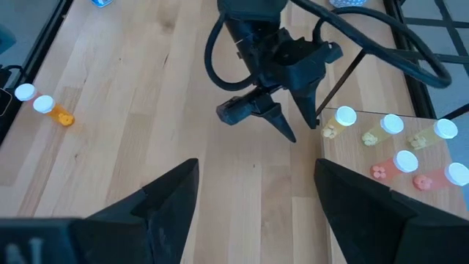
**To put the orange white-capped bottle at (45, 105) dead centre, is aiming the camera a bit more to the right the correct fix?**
no

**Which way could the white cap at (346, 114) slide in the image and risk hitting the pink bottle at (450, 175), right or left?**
right

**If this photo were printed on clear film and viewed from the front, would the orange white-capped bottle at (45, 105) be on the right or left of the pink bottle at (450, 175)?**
left

